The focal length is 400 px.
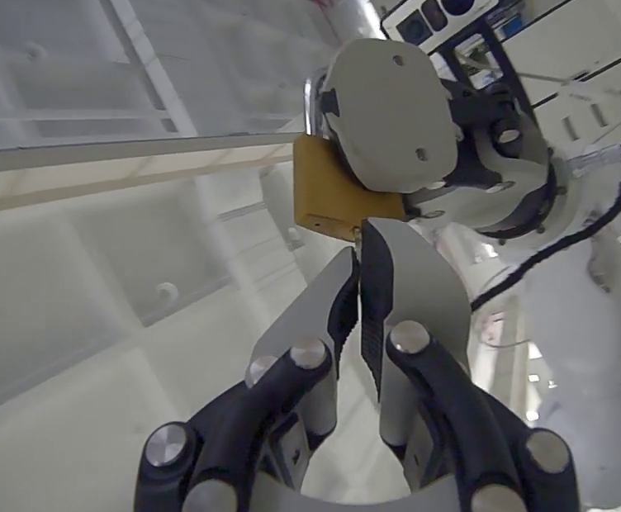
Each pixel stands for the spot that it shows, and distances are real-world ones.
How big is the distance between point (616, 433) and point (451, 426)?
0.435m

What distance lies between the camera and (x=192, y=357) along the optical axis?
10.555 ft

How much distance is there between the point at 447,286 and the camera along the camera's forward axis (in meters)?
0.106

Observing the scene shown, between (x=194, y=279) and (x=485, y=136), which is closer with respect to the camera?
(x=485, y=136)

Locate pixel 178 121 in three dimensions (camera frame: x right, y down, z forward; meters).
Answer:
(-1.171, -1.229, 3.588)

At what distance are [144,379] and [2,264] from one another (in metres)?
1.177

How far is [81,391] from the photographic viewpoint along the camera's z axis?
8.644ft

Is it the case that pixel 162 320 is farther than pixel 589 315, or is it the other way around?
pixel 162 320

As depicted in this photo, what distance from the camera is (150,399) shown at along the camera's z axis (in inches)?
114.65

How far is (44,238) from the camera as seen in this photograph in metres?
2.725

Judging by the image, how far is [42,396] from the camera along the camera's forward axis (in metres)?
2.449

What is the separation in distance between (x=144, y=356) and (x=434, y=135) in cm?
308.8

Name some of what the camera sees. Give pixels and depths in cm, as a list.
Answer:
- brass-coloured padlock (324, 191): 15.6 cm

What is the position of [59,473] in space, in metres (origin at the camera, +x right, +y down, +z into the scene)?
(-1.488, 1.291, 2.409)

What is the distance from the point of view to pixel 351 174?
16.6cm

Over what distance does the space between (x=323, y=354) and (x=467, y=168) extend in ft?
0.476

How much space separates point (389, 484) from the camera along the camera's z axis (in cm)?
383.4
